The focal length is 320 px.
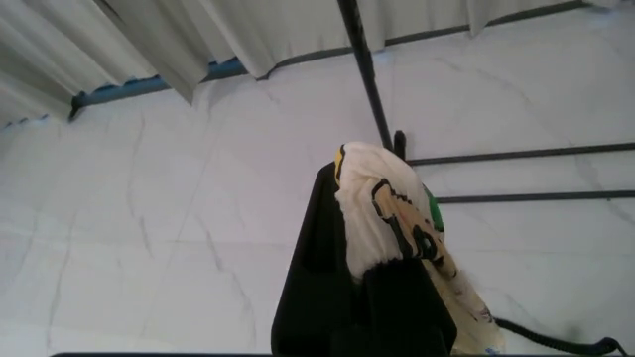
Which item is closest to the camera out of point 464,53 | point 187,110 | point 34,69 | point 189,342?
point 189,342

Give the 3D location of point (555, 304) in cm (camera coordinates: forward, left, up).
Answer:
(74.5, -56.0, -29.1)

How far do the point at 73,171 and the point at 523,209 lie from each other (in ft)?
6.905

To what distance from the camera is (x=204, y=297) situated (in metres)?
1.059

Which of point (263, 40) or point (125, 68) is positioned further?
point (125, 68)

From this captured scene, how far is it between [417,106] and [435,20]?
401 millimetres

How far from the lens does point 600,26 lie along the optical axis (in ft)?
3.587

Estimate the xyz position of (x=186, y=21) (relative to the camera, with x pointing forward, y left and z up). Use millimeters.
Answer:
(1483, 600, 740)

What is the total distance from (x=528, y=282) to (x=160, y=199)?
1.363 meters

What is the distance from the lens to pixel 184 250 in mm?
1208

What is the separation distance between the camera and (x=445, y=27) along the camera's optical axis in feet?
4.263

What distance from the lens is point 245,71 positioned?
1648 mm

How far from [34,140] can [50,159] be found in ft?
1.212

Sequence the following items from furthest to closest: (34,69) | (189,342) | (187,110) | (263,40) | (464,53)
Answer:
(34,69) > (187,110) > (263,40) > (464,53) > (189,342)

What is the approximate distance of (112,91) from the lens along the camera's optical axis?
197.1cm

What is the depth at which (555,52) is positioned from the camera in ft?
3.621

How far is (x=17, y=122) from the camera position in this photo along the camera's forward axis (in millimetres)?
2346

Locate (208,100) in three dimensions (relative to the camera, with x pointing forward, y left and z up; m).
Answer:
(1.656, 0.548, 0.412)

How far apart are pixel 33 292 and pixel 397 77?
1759 mm

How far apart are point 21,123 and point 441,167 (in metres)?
2.883

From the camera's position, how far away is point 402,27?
1.339 m

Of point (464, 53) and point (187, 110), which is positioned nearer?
point (464, 53)

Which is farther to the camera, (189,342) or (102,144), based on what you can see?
(102,144)
